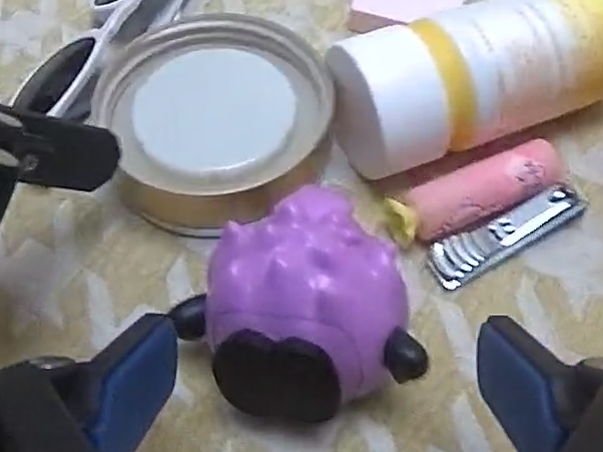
the purple spiky toy breadth: 49 millimeters.
the purple spiky toy depth (from camera): 167 millimeters.
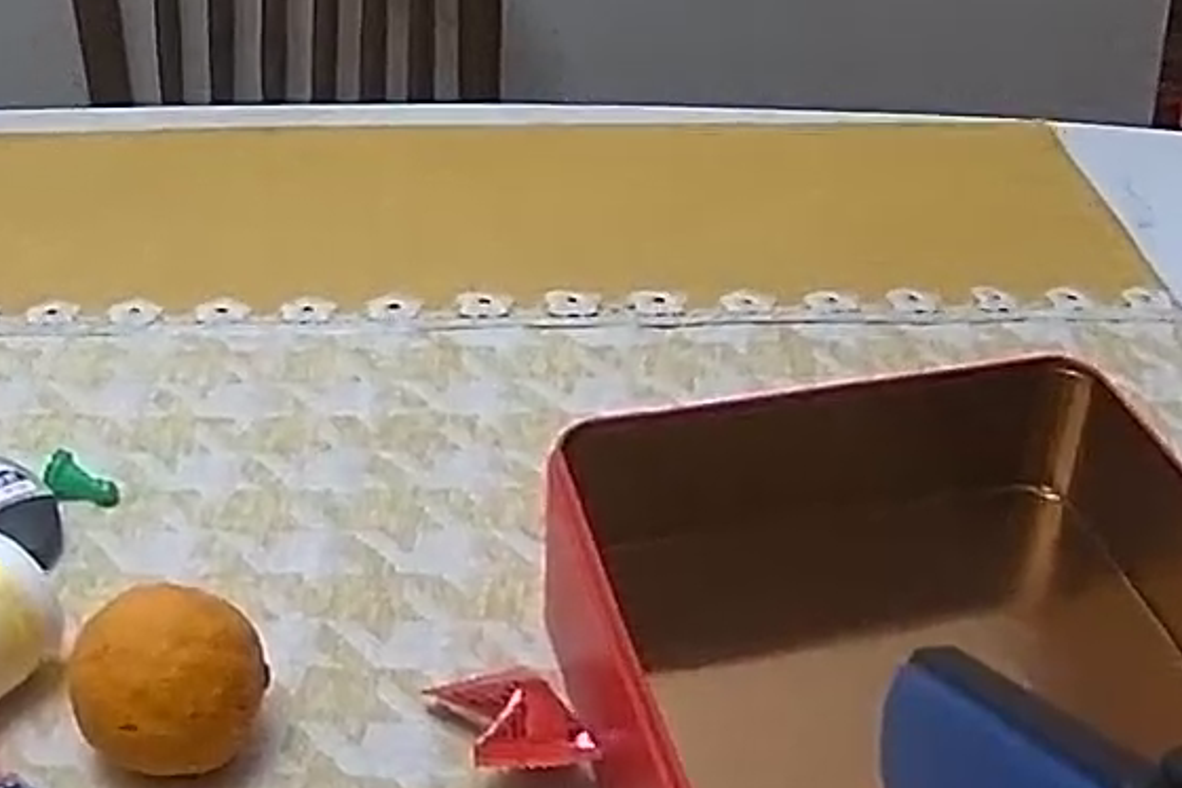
the orange ball breadth: 53 millimeters.
the red tin box near (750, 563) depth (from camera): 478 millimeters.
